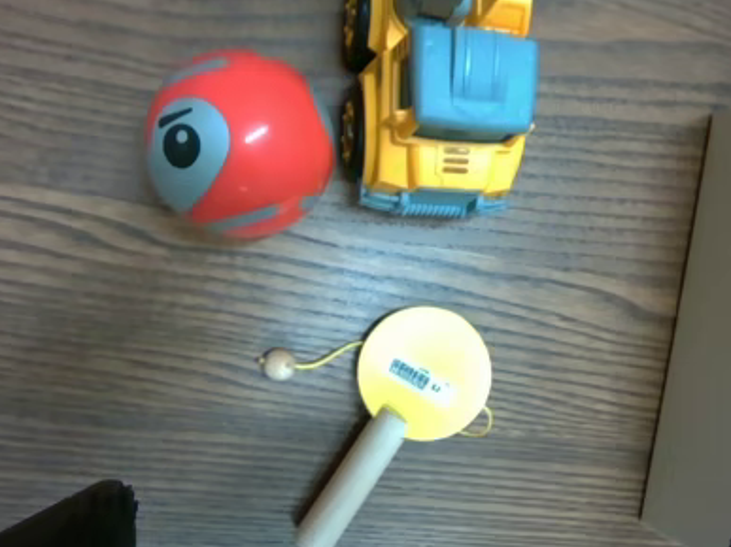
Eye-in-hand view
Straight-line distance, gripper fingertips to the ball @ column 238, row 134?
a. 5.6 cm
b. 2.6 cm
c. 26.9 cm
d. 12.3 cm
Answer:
d. 12.3 cm
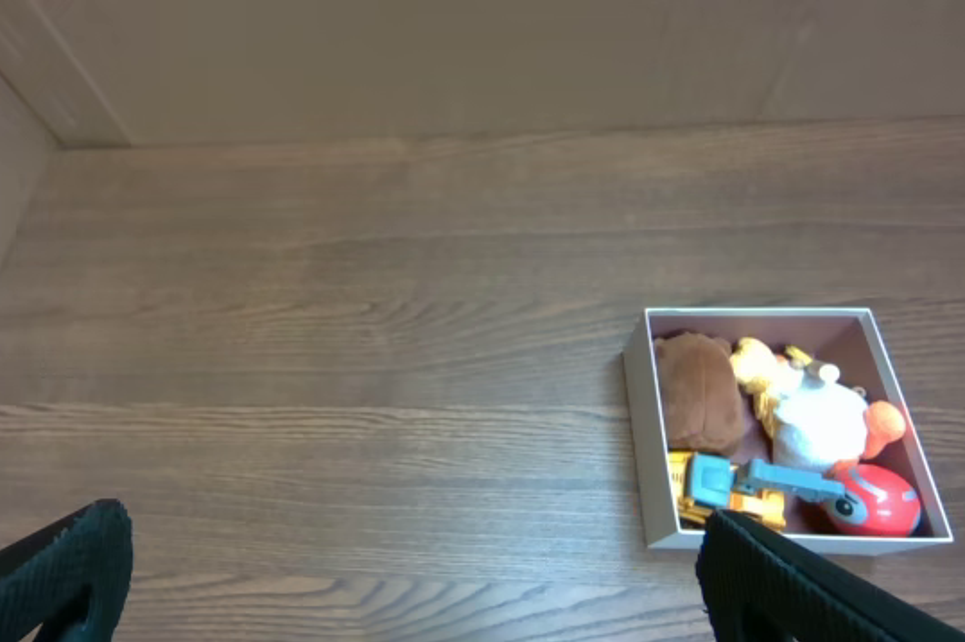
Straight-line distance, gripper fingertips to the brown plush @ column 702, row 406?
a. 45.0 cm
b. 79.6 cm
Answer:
a. 45.0 cm
